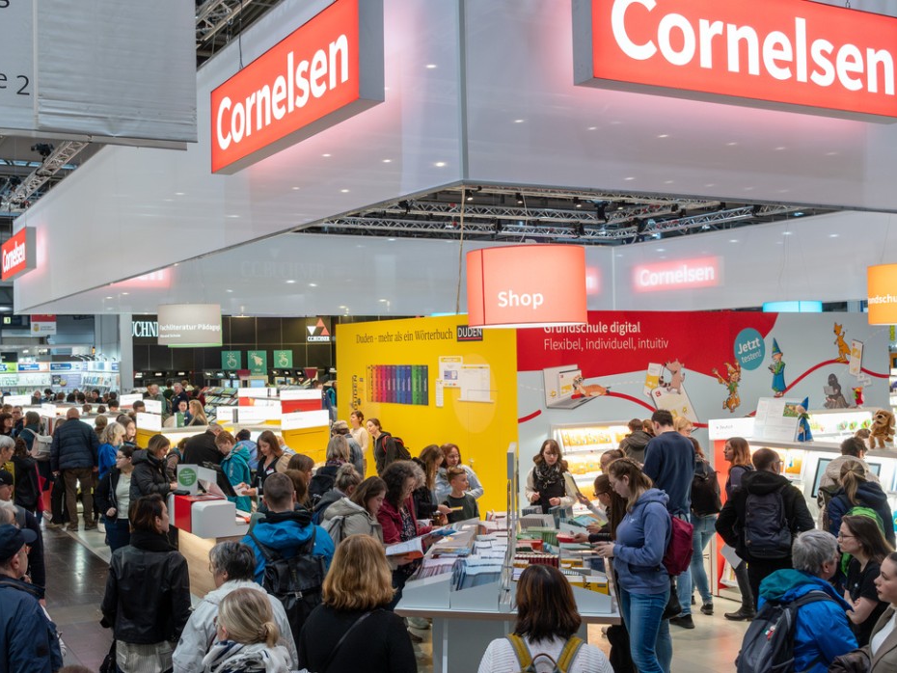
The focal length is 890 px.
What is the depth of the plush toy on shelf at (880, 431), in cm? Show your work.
Endpoints: (883, 409), (881, 448)
Real size ≈ 34.6 cm
Size in the image = sqrt((883 - 881)^2 + (448 - 409)^2) = 39 px
Distance = focal length * real size / size in the image = 890 * 34.6 / 39 = 789.6 cm
